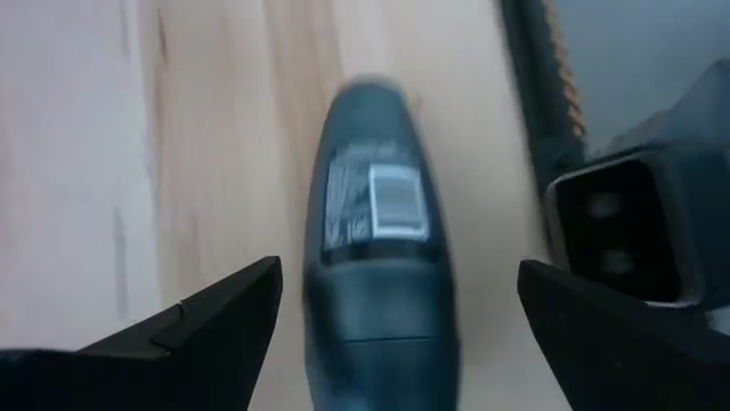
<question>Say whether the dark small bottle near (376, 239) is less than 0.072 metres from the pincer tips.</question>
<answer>Yes.</answer>
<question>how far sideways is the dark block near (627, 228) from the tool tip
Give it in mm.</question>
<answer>right by 68</answer>
